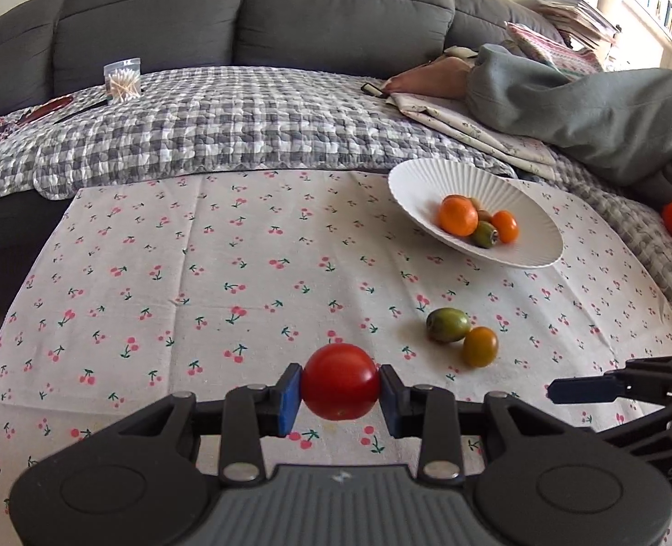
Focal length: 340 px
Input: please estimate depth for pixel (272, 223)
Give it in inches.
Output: 13.7 inches
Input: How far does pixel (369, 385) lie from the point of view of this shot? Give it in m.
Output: 0.137 metres
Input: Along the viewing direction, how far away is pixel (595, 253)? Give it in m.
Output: 0.390 metres
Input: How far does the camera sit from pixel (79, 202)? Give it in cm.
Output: 34.5 centimetres
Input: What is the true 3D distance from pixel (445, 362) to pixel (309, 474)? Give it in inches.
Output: 8.3 inches
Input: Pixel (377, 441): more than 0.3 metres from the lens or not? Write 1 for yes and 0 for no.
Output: 0
